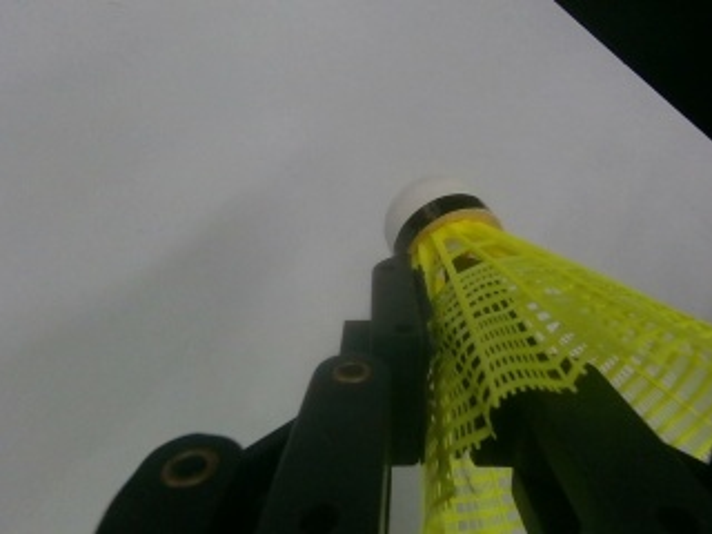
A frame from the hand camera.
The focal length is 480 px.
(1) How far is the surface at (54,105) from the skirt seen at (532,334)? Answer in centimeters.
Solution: Somewhere around 18.8 centimeters.
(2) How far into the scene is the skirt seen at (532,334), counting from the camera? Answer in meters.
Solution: Roughly 0.074 meters.
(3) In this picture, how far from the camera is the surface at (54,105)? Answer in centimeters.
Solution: Approximately 18.2 centimeters.
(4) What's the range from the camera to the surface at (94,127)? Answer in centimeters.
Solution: I'd say 18.3 centimeters.
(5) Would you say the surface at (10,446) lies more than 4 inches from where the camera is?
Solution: yes
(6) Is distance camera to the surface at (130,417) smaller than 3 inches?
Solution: no
